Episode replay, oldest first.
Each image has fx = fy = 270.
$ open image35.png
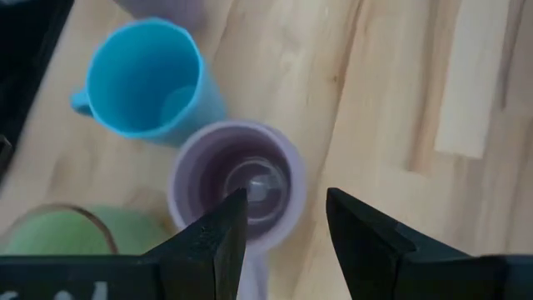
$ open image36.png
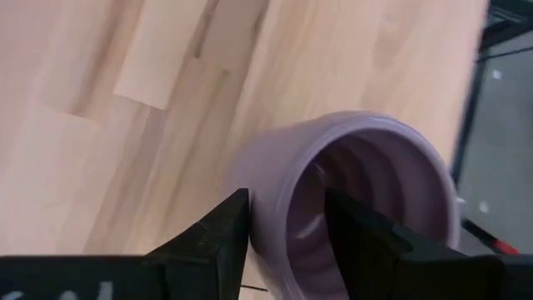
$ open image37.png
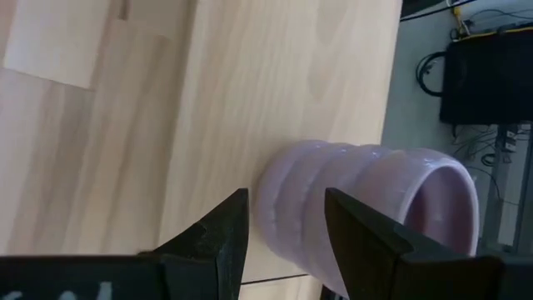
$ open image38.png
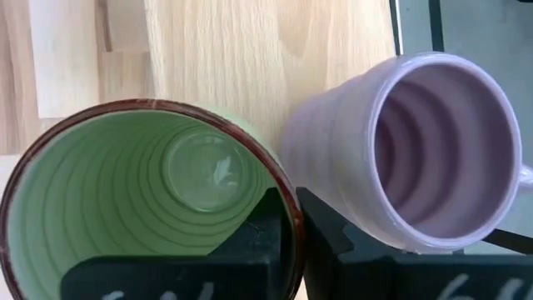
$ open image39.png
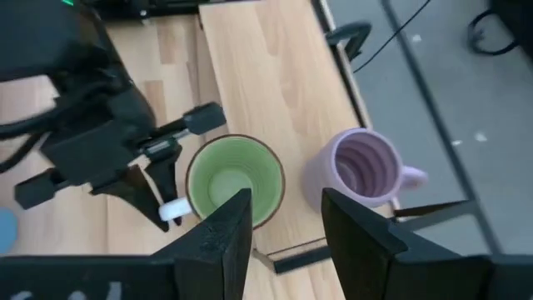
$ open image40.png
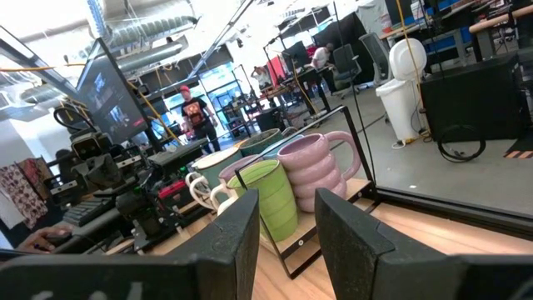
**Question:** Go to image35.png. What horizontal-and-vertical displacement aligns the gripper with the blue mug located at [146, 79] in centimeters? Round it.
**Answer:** Left 11 cm and up 3 cm

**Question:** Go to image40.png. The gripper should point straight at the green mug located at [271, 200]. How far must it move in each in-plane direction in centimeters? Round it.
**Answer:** Left 0 cm and down 14 cm

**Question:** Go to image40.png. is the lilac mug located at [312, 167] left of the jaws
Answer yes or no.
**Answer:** No

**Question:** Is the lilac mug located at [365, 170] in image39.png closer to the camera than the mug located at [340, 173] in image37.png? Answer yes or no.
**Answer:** No

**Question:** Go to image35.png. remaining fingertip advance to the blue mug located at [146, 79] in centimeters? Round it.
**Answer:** ~14 cm

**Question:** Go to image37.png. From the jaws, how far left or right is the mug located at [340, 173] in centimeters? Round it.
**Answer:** Right 3 cm

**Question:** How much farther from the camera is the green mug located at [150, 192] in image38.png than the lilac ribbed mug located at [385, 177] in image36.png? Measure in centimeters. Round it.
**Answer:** 2 cm

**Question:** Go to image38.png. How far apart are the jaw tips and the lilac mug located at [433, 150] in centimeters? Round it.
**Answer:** ~9 cm

